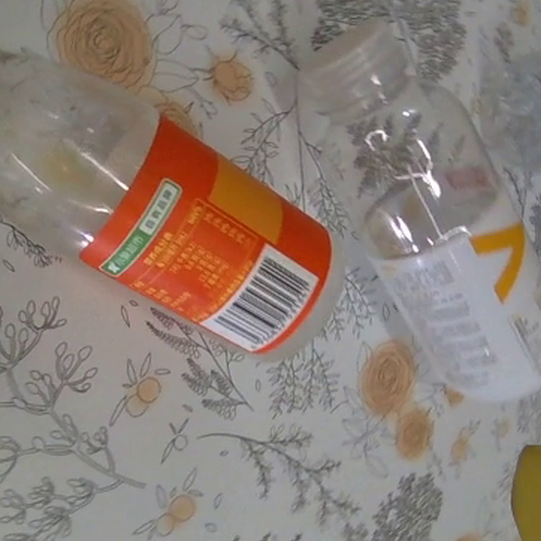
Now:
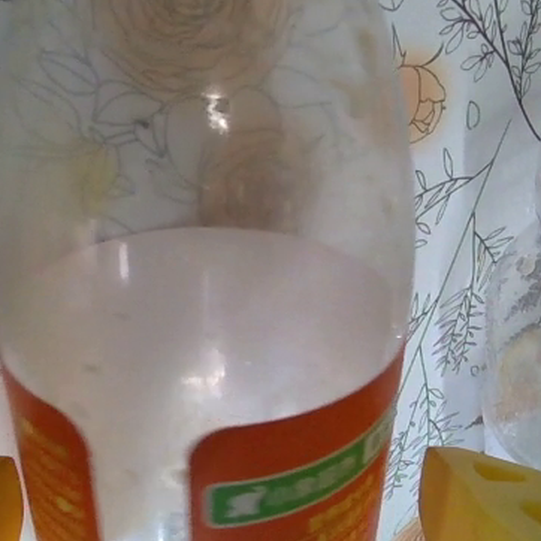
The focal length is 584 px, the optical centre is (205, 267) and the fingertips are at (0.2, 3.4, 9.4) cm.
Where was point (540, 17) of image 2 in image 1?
[285, 24]
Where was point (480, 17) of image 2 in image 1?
[250, 31]
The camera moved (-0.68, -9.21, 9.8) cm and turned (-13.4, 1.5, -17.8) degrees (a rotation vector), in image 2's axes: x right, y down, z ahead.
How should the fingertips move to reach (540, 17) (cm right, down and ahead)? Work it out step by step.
Match in image 1: (285, 24)
Lens distortion: small
Corrected for the turn = (285, 24) rotated by (13.4, -1.5, 17.8) degrees = (381, -112)
Disparity in x = 381 - 540 = -159 px
Pixels from centre = 381 - 205 = 176 px
Depth = (focal length · move right - pixels from centre · move ahead) / disparity = (584 · (-0.68) - 176 · 9.8) / (-159) = (-397.12 - 1724.8) / (-159) = -2121.92 / (-159) = 13.3 cm
Right of the camera = (x - centre x) · depth / focal length = (540 - 205) · 13.3 / 584 = 7.6 cm
Down from the camera = (y - centre y) · depth / focal length = (17 - 267) · 13.3 / 584 = -5.7 cm
From the fingertips = (right, down, depth) - fingertips = (7.6, -5.7, 13.3) - (0.2, 3.4, 9.4) = (7.4, -9.1, 3.9) cm
Would closing now pinch that exact spot? no
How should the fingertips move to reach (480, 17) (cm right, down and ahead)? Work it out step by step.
Match in image 1: (250, 31)
Lens distortion: small
Corrected for the turn = (250, 31) rotated by (13.4, -1.5, 17.8) degrees = (342, -117)
Disparity in x = 342 - 480 = -138 px
Pixels from centre = 342 - 205 = 137 px
Depth = (focal length · move right - pixels from centre · move ahead) / disparity = (584 · (-0.68) - 137 · 9.8) / (-138) = (-397.12 - 1342.6) / (-138) = -1739.72 / (-138) = 12.6 cm
Right of the camera = (x - centre x) · depth / focal length = (480 - 205) · 12.6 / 584 = 5.9 cm
Down from the camera = (y - centre y) · depth / focal length = (17 - 267) · 12.6 / 584 = -5.4 cm
From the fingertips = (right, down, depth) - fingertips = (5.9, -5.4, 12.6) - (0.2, 3.4, 9.4) = (5.7, -8.8, 3.2) cm
Would closing now pinch that exact spot? no
